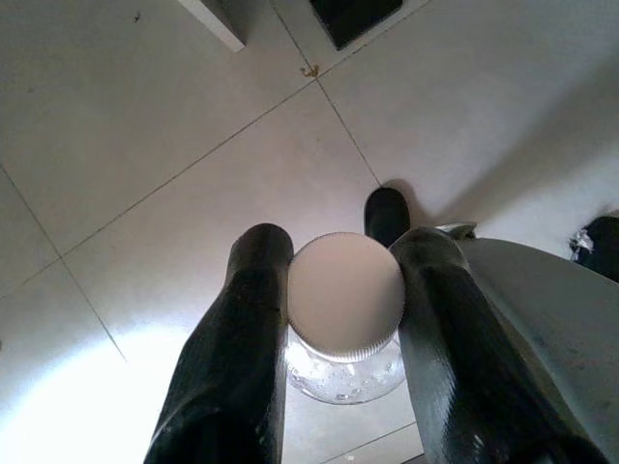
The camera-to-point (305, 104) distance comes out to 24.3 in.
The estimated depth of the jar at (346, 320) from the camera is 3.3 in.
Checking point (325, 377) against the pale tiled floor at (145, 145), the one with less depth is point (325, 377).
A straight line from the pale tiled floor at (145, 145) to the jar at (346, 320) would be 26.3 in long.
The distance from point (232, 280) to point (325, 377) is 1.6 in.
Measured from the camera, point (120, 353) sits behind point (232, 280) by 26.0 in.
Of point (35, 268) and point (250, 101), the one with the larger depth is point (35, 268).
